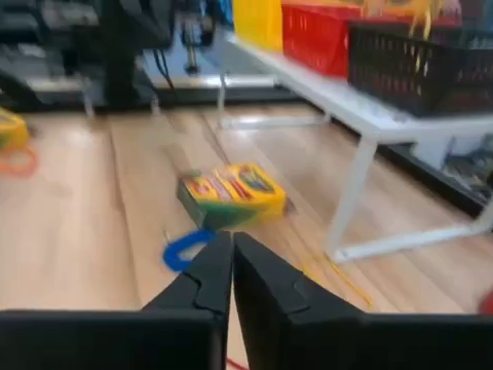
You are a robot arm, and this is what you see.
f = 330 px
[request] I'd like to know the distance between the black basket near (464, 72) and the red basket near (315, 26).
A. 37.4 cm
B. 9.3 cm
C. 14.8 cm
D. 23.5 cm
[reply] C.
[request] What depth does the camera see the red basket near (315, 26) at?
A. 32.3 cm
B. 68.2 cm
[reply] A.
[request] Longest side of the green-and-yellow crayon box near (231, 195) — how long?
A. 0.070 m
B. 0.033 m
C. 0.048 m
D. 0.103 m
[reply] D.
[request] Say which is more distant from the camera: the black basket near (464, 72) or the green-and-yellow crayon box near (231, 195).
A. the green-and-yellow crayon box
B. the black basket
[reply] A.
